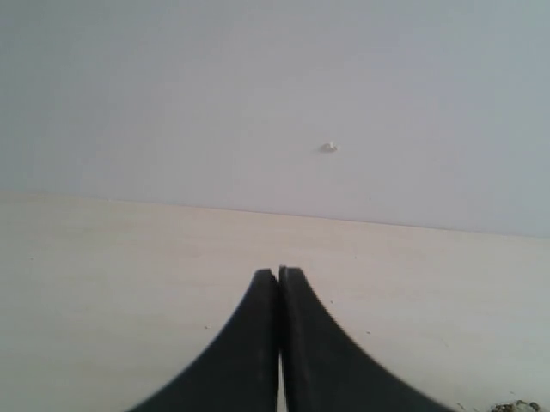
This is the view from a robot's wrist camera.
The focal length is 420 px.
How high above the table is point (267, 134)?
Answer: 5.4 inches
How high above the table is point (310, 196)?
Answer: 1.5 inches
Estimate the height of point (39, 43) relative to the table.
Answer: 8.9 inches
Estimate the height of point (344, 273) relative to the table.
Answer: 0.0 inches
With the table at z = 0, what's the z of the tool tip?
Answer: 9.1 inches
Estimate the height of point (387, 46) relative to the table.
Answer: 11.2 inches
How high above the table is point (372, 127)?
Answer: 6.5 inches
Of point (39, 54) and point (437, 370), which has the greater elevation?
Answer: point (39, 54)
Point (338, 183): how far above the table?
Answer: 2.6 inches
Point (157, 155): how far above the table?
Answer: 3.3 inches
